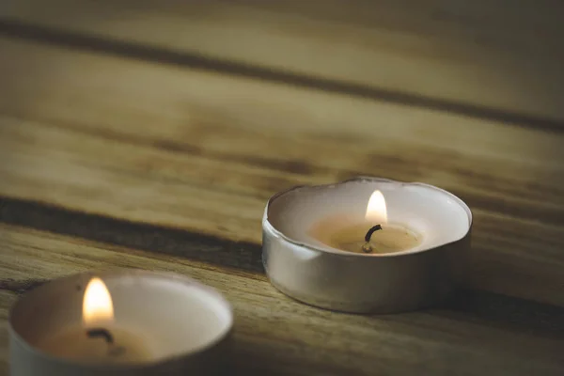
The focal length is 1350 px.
Q: what depth is the lit tea light candle at [366, 243] at
A: About 26cm.
Q: real length of the lit tea light candle at [366, 243]?
A: About 4cm.
